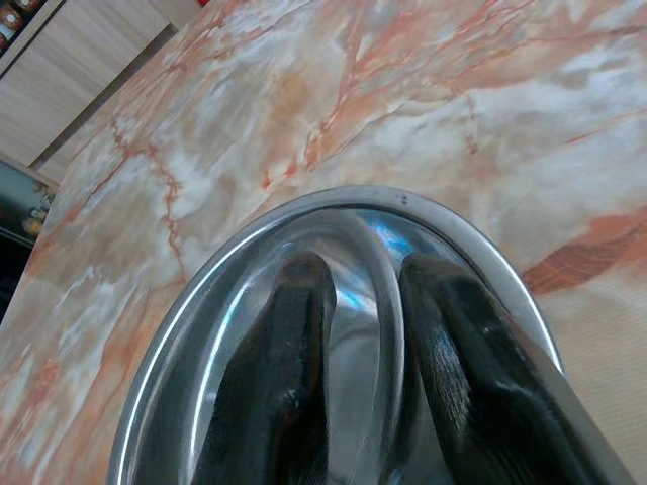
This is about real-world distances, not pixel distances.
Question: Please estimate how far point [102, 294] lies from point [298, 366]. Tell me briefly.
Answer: Just about 36.7 cm.

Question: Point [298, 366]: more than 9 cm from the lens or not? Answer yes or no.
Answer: no

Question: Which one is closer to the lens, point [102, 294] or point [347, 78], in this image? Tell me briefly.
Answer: Going with point [347, 78].

